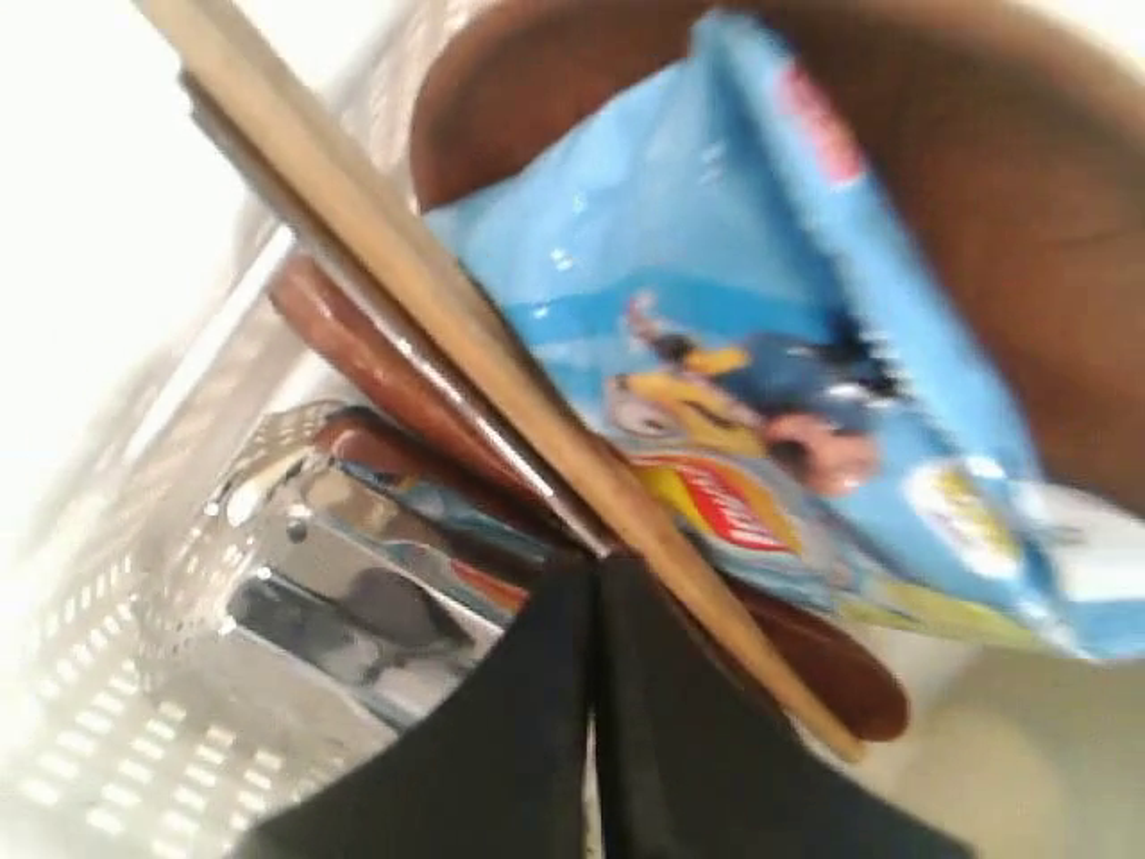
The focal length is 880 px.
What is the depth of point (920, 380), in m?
0.104
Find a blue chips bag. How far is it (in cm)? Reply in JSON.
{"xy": [702, 263], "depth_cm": 11.2}
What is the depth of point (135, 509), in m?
0.199
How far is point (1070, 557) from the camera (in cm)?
13.2
